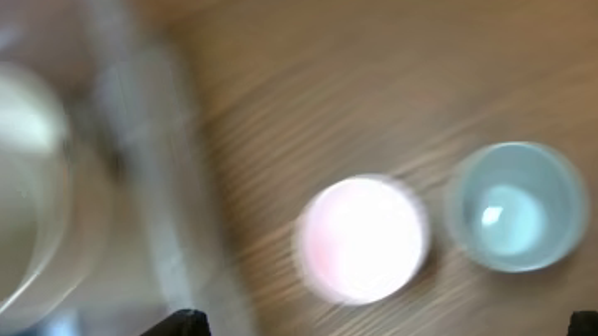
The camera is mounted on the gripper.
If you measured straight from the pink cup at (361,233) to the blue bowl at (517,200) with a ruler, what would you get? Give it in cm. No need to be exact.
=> about 13 cm
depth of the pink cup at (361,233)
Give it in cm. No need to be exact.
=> about 34 cm
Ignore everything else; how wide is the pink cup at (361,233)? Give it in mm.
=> about 85 mm
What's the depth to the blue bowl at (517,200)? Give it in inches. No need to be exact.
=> about 16 in
